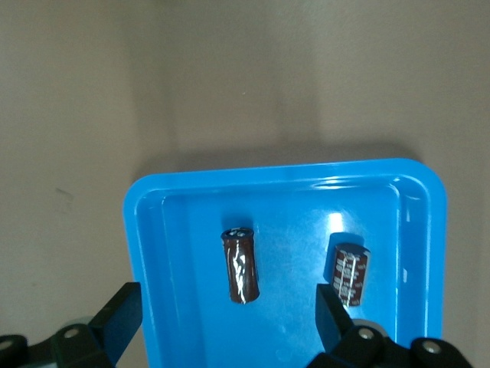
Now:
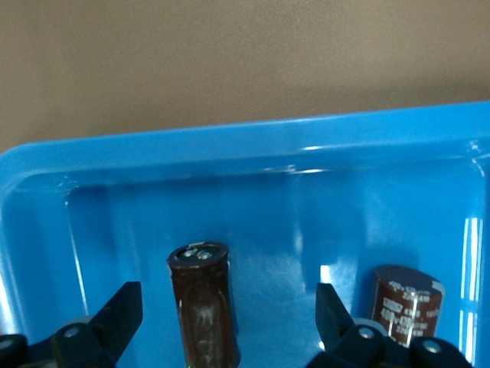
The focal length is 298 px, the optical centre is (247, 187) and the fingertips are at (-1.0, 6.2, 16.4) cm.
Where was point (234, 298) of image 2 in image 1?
[257, 259]
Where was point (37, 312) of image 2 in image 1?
[149, 263]
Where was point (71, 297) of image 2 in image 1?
[164, 254]
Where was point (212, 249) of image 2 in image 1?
[245, 231]
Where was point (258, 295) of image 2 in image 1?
[271, 258]
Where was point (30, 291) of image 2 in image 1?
[146, 251]
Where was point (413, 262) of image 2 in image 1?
[359, 241]
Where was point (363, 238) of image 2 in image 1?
[330, 227]
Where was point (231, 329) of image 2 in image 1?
[255, 277]
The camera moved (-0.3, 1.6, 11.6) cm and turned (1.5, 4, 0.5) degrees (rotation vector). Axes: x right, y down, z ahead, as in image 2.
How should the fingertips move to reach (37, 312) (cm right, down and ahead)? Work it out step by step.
In image 1: (149, 263)
Lens distortion: small
Corrected for the turn = (149, 263) rotated by (-1.5, -4, -0.5) degrees = (125, 274)
Disparity in x = 125 - 37 = 88 px
Pixels from centre = 125 - 247 = -122 px
Depth = (focal length × move right - pixels from centre × move ahead) / disparity = (298 × (-0.3) - (-122) × 11.6) / 88 = (-89.4 - (-1415.2)) / 88 = 1325.8 / 88 = 15.1 cm
Right of the camera ≈ -10.8 cm
Down from the camera ≈ 6.4 cm
From the fingertips = (right, down, depth) - fingertips = (-10.8, 6.4, 15.1) - (-1.0, 6.2, 16.4) = (-9.8, 0.2, -1.3) cm
Between the fingers? no
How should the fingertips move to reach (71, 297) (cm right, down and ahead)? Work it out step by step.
In image 1: (164, 254)
Lens distortion: small
Corrected for the turn = (164, 254) rotated by (-1.5, -4, -0.5) degrees = (141, 265)
Disparity in x = 141 - 71 = 70 px
Pixels from centre = 141 - 247 = -106 px
Depth = (focal length × move right - pixels from centre × move ahead) / disparity = (298 × (-0.3) - (-106) × 11.6) / 70 = (-89.4 - (-1229.6)) / 70 = 1140.2 / 70 = 16.3 cm
Right of the camera = (x - centre x) × depth / focal length = (71 - 247) × 16.3 / 298 = -9.6 cm
Down from the camera = (y - centre y) × depth / focal length = (297 - 187) × 16.3 / 298 = 6.0 cm
From the fingertips = (right, down, depth) - fingertips = (-9.6, 6.0, 16.3) - (-1.0, 6.2, 16.4) = (-8.6, -0.2, -0.1) cm
Between the fingers? no
